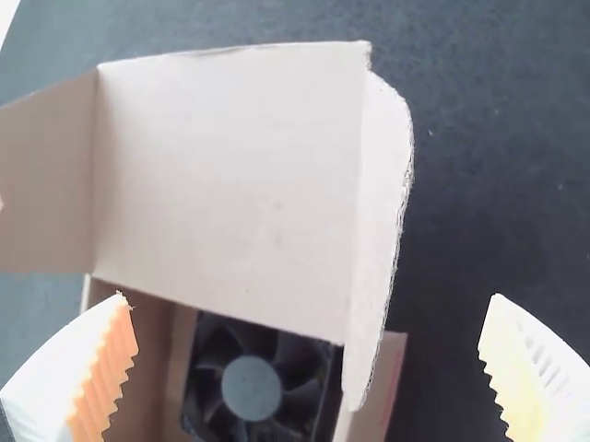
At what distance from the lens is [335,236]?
0.671 feet

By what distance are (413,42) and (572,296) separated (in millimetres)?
196

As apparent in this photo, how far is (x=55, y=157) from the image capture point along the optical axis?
0.25 meters

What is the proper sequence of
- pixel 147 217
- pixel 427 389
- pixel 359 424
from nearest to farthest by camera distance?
pixel 359 424
pixel 147 217
pixel 427 389

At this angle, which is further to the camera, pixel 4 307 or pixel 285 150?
pixel 4 307

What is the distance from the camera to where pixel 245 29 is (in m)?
0.38

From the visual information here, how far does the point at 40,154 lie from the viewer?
0.778 feet

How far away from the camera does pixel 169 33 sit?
0.41 m

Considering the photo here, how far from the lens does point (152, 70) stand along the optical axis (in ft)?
0.78

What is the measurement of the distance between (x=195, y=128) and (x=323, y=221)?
0.253ft

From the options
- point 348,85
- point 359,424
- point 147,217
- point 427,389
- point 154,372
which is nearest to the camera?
point 348,85

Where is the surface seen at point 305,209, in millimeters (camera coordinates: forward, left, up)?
(209, -1, 9)

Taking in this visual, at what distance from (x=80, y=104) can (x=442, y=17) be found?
0.24 meters

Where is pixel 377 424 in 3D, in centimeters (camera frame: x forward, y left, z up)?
(25.7, -4.1, -10.5)

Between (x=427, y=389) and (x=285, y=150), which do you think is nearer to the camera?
(x=285, y=150)

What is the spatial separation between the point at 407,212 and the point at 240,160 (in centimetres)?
12.3

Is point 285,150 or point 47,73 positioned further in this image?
point 47,73

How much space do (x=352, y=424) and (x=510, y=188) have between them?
0.16 m

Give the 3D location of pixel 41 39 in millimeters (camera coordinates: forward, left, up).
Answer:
(517, 331, 246)

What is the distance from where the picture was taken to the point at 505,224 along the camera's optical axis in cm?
27.6

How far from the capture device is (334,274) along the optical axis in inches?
8.12

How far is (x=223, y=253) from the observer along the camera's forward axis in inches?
9.08

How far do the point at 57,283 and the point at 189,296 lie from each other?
0.818 feet
